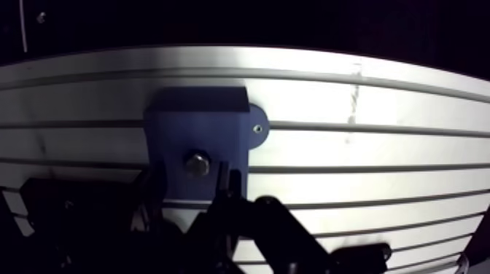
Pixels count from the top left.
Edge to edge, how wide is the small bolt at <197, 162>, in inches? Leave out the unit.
0.7
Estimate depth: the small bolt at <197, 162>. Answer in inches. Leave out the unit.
7.5
